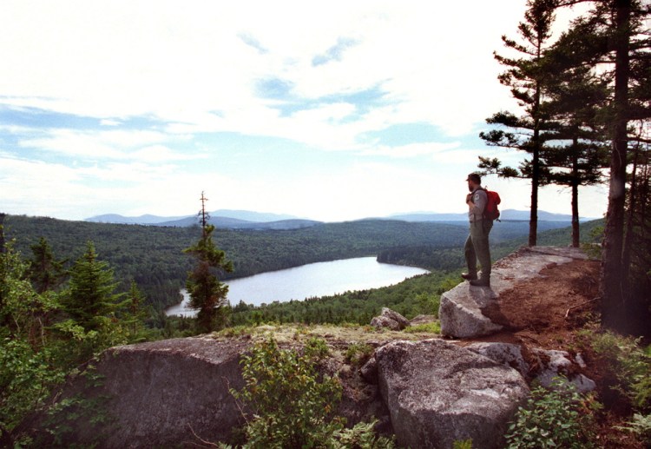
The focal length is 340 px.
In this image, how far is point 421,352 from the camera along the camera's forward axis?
679cm

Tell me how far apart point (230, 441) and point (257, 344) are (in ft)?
10.8

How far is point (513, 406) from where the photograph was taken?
5352mm

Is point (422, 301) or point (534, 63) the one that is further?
point (422, 301)

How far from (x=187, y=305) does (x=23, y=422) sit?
1968 cm

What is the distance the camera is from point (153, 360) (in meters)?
8.40

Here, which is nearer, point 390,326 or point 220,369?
point 220,369

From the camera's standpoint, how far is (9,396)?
6.83 metres

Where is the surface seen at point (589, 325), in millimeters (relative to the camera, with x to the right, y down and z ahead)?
(6002, 2287, 7730)

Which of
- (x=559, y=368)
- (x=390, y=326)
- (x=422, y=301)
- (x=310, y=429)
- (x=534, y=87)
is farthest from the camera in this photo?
(x=422, y=301)

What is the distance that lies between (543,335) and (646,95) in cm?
551

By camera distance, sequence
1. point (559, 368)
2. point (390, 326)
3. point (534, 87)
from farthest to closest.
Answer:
point (534, 87)
point (390, 326)
point (559, 368)

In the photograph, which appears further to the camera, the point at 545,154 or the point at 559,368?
the point at 545,154

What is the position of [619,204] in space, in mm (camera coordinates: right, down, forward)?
(6700, -455, 7762)

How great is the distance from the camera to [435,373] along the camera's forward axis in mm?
6281

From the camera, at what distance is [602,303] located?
7820mm

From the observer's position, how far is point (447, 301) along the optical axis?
29.0ft

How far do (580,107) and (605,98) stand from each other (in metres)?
0.72

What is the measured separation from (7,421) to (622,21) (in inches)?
625

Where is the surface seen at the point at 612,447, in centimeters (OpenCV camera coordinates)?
(396, 308, 470)

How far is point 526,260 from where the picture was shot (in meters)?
12.4

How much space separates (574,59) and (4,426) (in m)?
14.9

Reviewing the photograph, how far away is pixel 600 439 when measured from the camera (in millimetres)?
4797
